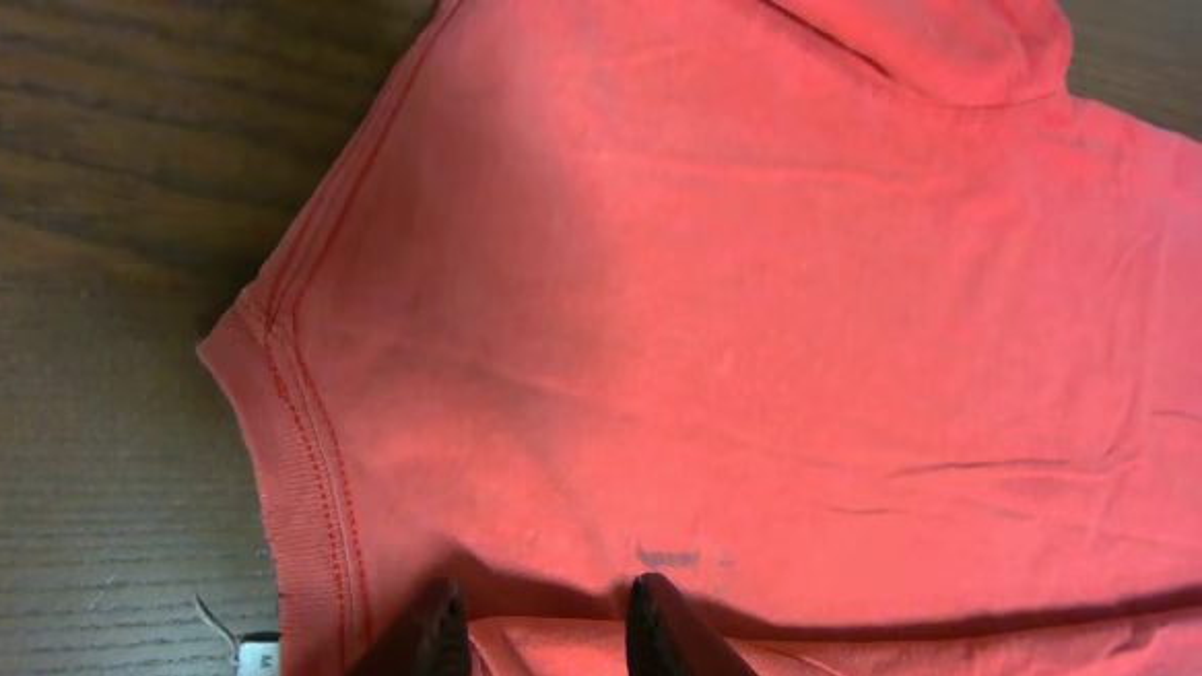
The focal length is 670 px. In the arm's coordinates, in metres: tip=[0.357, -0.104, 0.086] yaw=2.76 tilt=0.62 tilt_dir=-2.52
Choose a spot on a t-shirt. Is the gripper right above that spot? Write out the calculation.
T-shirt: at (718, 308)
Spot straight below the gripper: (416, 511)
Gap right in the image ≈ 0.098 m
Gap up in the image ≈ 0.063 m
Image right, in the arm's axes = (cos(yaw), sin(yaw)) = (cos(2.76), sin(2.76)) = (-0.928, 0.372)
Image up, in the arm's axes = (-sin(yaw), cos(yaw)) = (-0.372, -0.928)
Move = gap right × image right + gap up × image up = 0.098 × (-0.928, 0.372) + 0.063 × (-0.372, -0.928) = (-0.114, -0.022) m
Goal = tip + move = (0.357, -0.104) + (-0.114, -0.022) = (0.243, -0.126) m
Distance to move = √((-0.114)² + (-0.022)²) = 0.116 m
Lined up (within 0.02 m)? 0.116 ≥ 0.02, so no
